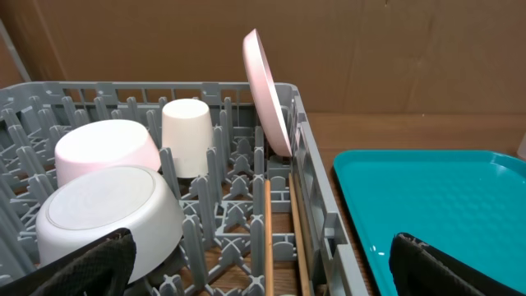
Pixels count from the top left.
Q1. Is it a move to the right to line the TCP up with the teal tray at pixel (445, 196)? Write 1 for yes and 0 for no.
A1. 1

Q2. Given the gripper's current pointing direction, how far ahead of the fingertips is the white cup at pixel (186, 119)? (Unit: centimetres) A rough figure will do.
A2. 22 cm

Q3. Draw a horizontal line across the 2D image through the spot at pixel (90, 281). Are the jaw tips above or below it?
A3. above

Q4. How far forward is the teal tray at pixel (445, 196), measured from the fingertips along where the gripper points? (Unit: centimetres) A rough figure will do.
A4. 23 cm

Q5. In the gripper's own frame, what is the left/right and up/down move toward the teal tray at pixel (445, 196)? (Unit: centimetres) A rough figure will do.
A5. right: 25 cm / down: 15 cm

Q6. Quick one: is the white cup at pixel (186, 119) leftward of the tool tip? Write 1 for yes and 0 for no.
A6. 1

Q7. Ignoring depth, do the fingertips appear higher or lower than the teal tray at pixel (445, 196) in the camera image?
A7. lower

